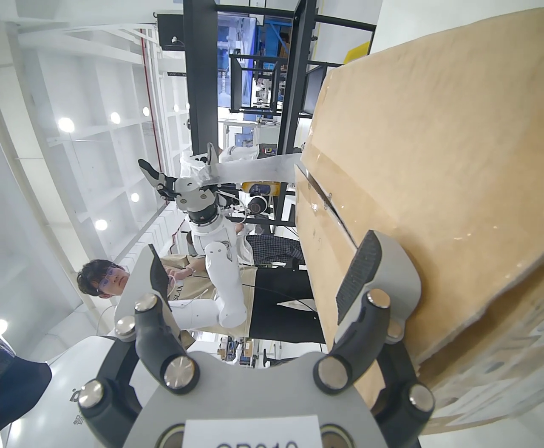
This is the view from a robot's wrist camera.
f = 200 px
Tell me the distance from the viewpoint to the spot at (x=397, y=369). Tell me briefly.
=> Approximately 69 millimeters.
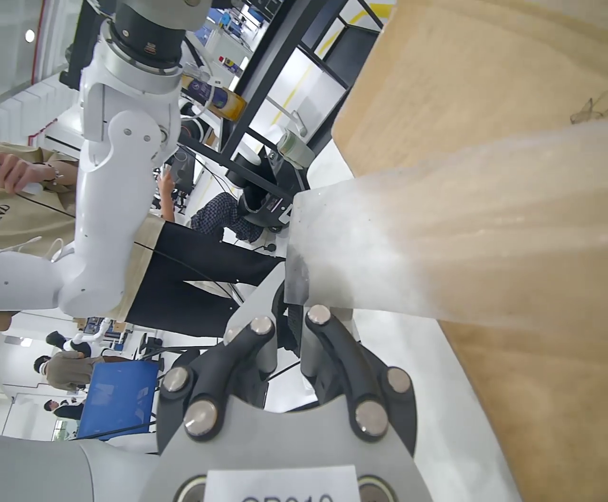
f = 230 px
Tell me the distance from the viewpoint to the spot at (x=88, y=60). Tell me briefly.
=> Approximately 373 millimeters.
